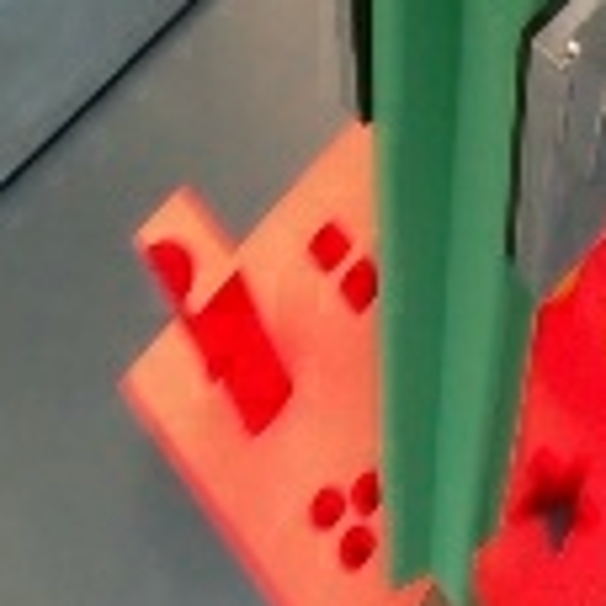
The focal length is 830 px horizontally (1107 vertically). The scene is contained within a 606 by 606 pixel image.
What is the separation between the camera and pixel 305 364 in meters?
0.418

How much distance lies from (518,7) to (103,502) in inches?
15.53

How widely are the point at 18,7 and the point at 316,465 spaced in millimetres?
297

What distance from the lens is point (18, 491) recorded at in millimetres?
477

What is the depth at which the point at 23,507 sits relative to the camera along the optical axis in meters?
0.473

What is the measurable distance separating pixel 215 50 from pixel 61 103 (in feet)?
0.325

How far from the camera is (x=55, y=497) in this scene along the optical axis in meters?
0.472

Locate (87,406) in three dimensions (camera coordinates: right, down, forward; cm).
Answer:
(-11.8, 4.4, 48.7)

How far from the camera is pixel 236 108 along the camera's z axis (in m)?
0.542

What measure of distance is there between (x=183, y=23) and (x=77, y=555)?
0.883ft

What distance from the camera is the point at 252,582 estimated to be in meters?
0.437

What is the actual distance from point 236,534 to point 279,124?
215 millimetres

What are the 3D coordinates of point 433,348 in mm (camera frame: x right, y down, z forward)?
(26, 7, 166)

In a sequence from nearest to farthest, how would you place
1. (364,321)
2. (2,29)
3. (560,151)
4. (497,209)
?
1. (560,151)
2. (497,209)
3. (364,321)
4. (2,29)

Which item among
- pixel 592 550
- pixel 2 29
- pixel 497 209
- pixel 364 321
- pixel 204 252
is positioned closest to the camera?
pixel 497 209

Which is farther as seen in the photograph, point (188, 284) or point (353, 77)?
point (188, 284)

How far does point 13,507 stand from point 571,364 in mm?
303

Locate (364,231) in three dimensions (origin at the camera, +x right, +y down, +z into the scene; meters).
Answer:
(0.033, -0.028, 0.439)

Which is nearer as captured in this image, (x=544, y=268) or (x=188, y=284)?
(x=544, y=268)

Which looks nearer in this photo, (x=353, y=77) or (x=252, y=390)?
(x=353, y=77)

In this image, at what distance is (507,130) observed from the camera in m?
0.124

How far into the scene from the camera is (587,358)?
39.3 centimetres

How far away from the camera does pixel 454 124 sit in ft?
0.440
